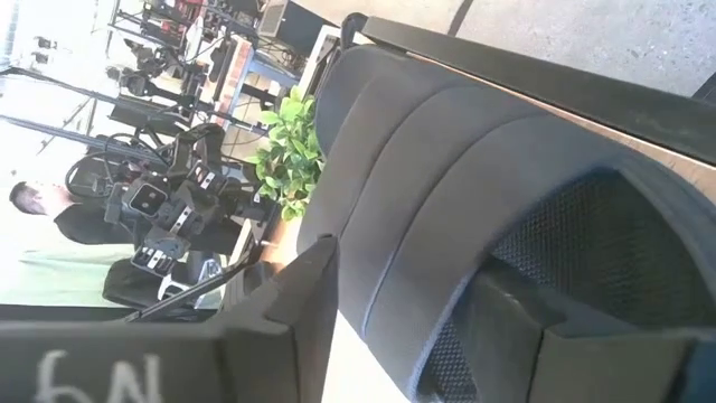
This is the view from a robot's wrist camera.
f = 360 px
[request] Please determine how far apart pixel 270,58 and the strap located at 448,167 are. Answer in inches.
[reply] 96.7
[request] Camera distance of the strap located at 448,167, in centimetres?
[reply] 9.7
